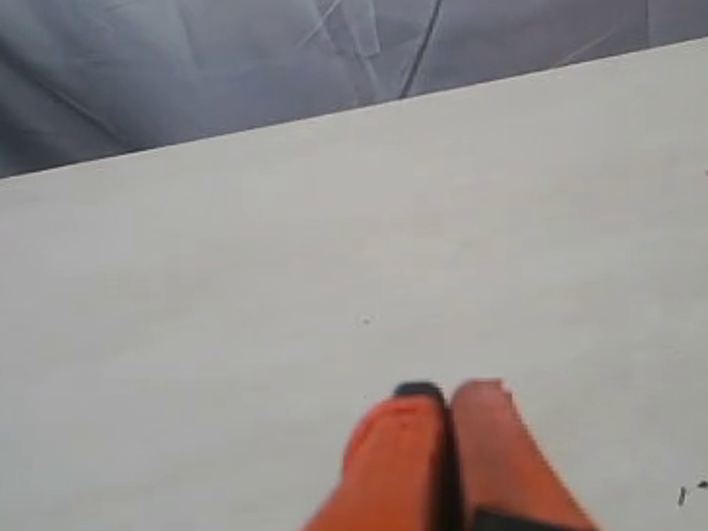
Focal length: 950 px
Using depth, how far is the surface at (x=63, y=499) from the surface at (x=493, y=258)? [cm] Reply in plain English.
Best guess: 23.2 centimetres.
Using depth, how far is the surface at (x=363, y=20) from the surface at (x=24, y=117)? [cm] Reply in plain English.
Best guess: 34.0 centimetres.
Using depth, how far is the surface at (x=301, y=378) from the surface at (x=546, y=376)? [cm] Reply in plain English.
Best guess: 11.2 centimetres.
